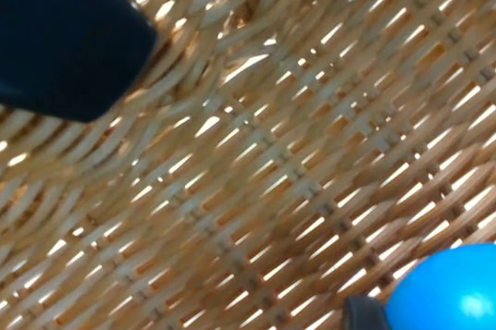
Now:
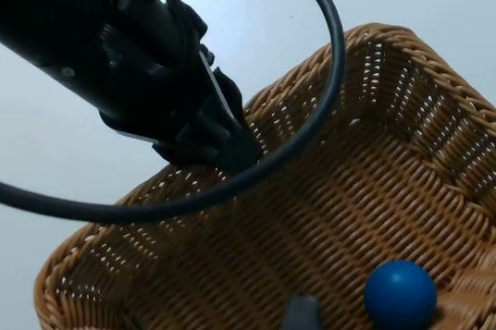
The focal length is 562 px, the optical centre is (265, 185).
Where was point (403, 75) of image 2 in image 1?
out of view
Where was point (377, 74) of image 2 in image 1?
out of view
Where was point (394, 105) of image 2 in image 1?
out of view
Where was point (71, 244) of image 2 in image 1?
out of view
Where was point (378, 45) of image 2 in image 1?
out of view
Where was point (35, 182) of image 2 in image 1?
out of view
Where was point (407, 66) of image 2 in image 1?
out of view
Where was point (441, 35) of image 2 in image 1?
out of view
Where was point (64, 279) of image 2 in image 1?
out of view
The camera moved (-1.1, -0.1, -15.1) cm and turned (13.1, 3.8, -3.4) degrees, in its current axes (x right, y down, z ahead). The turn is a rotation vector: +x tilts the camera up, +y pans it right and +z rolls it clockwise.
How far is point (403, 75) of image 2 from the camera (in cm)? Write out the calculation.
Same point in image 1: out of view, so can't triangulate
Depth ≈ 39.2 cm
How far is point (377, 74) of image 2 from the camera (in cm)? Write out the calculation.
Same point in image 1: out of view, so can't triangulate
Depth ≈ 40.1 cm
